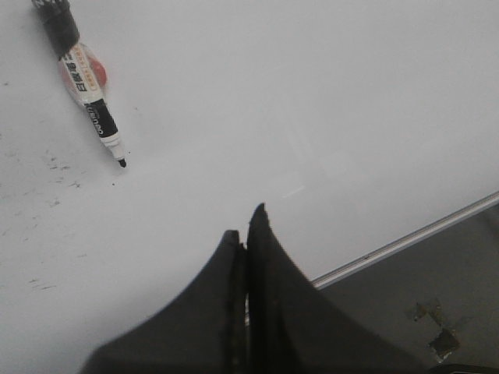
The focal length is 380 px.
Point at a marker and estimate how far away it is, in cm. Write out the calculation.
Location: (83, 74)
Edge pixels: (68, 88), (105, 70)
Size in pixels = √((105 - 68)² + (88 - 70)²) = 41 px
True size ≈ 2.9 cm
Depth = focal length × true size / size in pixels = 380 × 2.9 / 41 = 26.9 cm
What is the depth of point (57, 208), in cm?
32.2
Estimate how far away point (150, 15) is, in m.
0.28
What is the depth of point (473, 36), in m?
0.37
